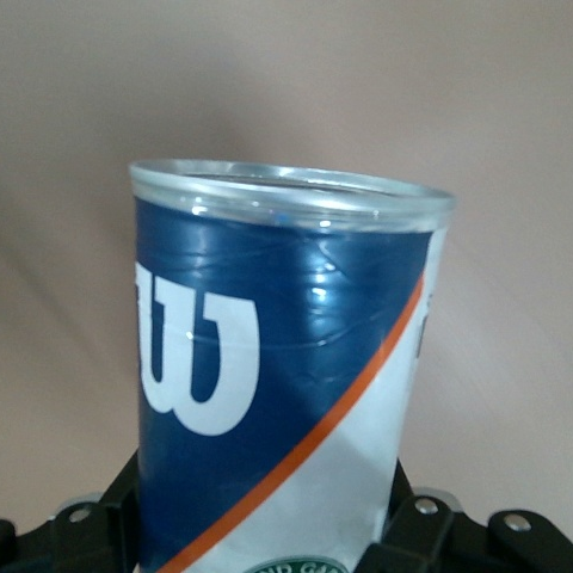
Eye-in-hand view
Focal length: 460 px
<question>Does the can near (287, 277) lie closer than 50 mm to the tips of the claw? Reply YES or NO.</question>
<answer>NO</answer>
